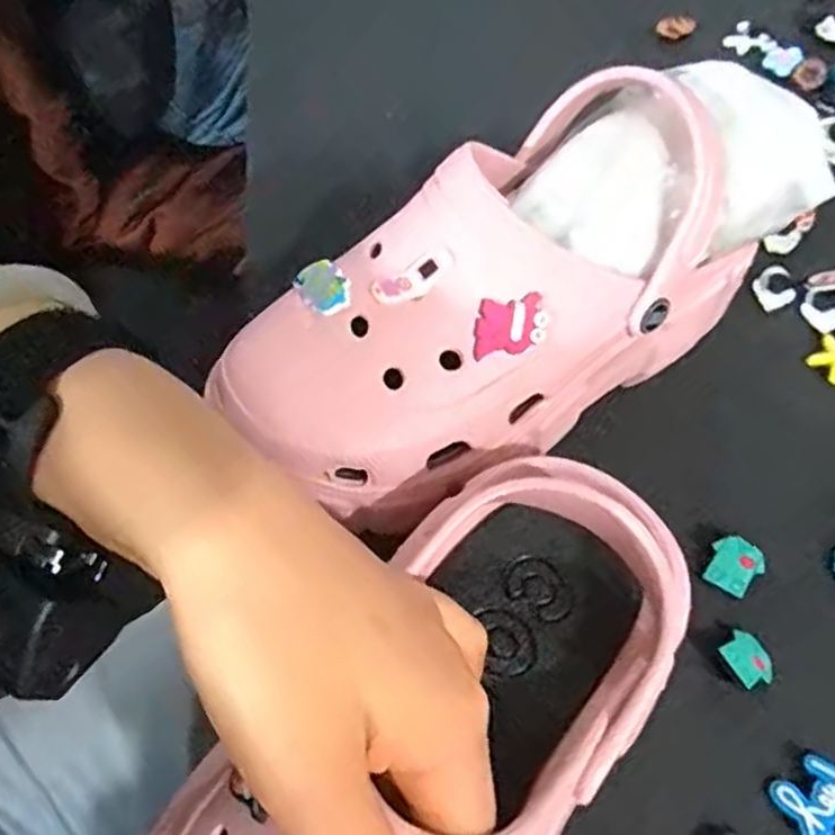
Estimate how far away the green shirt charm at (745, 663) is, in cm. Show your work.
Edges: (731, 630), (770, 683)
Real span ~ 2.6 cm
Span in pixels = sqrt((770 - 731)**2 + (683 - 630)**2) = 66 px
Focal length ~ 750 px
Depth = focal length * real span / span in pixels = 750 * 2.6 / 66 = 29.5 cm
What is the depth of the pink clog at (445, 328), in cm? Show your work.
Edges: (246, 436), (707, 112)
Real span ~ 23.9 cm
Span in pixels = sqrt((707 - 246)**2 + (436 - 112)**2) = 563 px
Depth = focal length * real span / span in pixels = 750 * 23.9 / 563 = 31.8 cm
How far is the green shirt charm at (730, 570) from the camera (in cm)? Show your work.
Edges: (711, 543), (764, 572)
Real span ~ 2.6 cm
Span in pixels = sqrt((764 - 711)**2 + (572 - 543)**2) = 60 px
Depth = focal length * real span / span in pixels = 750 * 2.6 / 60 = 32.5 cm
